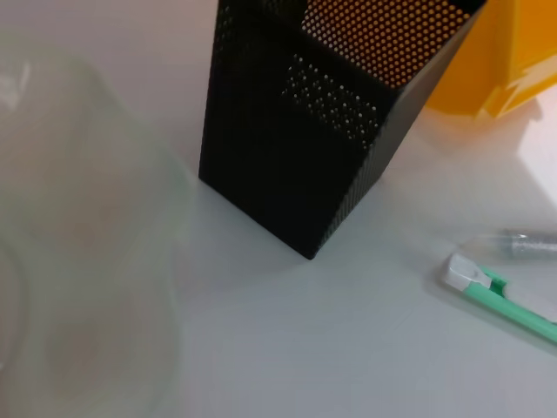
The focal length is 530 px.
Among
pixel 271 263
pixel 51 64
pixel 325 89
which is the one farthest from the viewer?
pixel 51 64

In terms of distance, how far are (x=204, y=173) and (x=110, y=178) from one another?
0.04m

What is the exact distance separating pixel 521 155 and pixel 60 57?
0.27 meters

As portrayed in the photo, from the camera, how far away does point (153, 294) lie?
0.757 feet

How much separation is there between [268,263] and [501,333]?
11.3 cm

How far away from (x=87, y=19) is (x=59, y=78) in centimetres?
5.2

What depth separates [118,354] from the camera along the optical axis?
0.705 ft

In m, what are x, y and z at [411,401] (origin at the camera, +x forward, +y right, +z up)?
(0.224, 0.058, -0.080)

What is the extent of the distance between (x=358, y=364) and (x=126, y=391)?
0.314 ft

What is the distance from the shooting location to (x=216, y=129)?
23.0cm

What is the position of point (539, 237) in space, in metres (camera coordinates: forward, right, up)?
(0.273, 0.136, -0.013)

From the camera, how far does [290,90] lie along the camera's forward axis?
18.9 cm

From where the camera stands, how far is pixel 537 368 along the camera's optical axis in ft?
0.79

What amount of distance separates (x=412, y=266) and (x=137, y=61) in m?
0.19

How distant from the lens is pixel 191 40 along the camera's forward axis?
32.1cm

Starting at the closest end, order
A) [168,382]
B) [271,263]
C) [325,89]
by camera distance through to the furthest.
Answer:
1. [325,89]
2. [168,382]
3. [271,263]

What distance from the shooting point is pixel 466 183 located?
29.6 cm

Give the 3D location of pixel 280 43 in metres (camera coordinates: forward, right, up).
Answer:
(0.178, 0.003, 0.056)

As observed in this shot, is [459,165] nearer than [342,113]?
No

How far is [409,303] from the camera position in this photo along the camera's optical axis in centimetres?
24.9

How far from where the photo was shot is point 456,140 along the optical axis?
0.31 metres

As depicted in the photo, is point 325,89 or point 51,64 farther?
point 51,64
